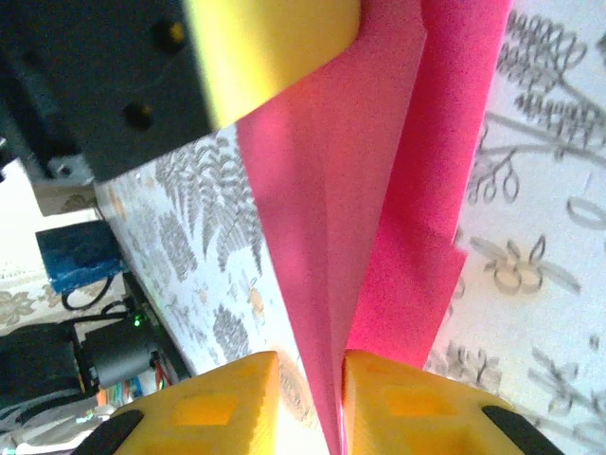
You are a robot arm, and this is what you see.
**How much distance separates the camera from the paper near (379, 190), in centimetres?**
9.0 centimetres, roughly.

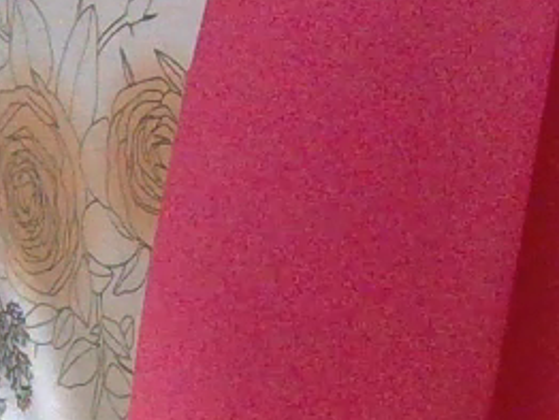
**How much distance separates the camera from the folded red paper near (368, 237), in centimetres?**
8.8 centimetres, roughly.

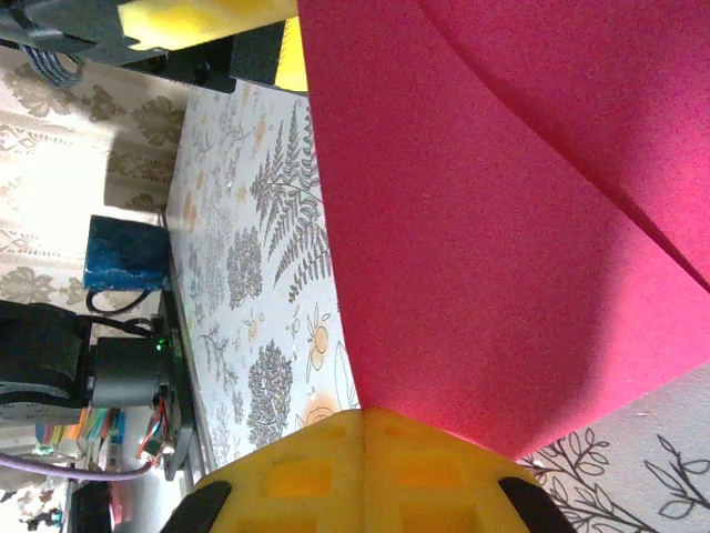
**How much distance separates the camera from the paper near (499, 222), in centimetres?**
8.4 centimetres, roughly.

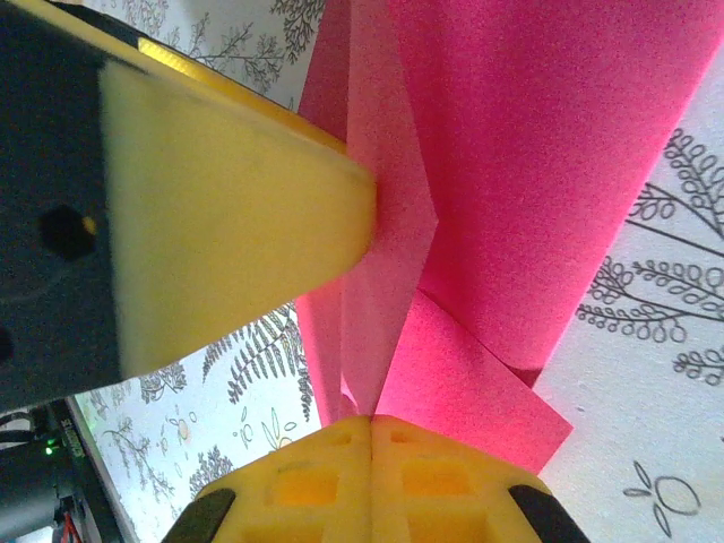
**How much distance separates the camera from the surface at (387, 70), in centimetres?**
8.3 centimetres, roughly.

